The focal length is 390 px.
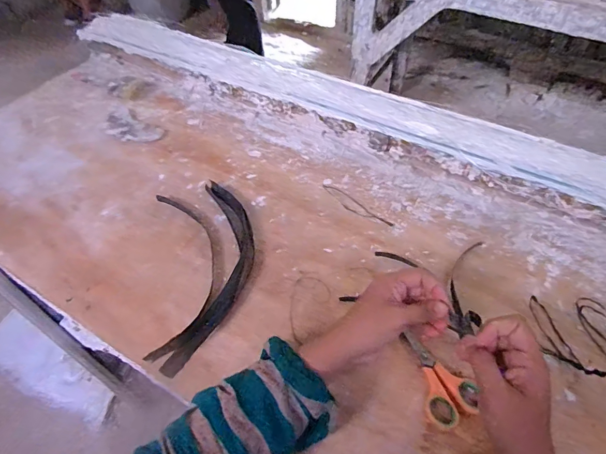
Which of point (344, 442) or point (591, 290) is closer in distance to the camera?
point (344, 442)

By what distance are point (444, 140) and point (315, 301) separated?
0.329 meters

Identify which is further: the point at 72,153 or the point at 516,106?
the point at 516,106

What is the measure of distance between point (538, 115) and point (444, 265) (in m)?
2.110

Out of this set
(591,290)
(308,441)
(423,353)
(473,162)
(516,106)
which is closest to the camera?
(308,441)

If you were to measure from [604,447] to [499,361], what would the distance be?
190 millimetres

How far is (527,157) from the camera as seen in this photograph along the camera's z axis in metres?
0.580

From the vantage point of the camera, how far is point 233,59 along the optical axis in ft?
2.488

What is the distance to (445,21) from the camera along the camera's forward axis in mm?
2117

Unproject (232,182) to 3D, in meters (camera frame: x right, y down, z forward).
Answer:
(-0.114, -0.072, 0.629)

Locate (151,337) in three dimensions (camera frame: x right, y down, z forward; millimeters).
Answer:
(-181, 133, 464)

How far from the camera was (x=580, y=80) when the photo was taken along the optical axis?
206.9 cm

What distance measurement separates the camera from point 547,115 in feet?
7.127

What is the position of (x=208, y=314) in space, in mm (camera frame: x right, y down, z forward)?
(-116, 107, 477)

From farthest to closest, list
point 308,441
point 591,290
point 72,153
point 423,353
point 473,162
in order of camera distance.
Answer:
point 72,153, point 473,162, point 591,290, point 423,353, point 308,441

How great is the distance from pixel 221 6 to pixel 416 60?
113.6 cm

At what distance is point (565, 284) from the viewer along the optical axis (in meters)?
0.506

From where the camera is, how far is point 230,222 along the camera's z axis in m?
0.574

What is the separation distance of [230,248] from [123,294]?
150 millimetres

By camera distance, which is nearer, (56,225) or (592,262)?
(592,262)

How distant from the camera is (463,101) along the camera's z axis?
7.509ft

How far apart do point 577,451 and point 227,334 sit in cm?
38.4

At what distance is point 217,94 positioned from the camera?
78.0 centimetres
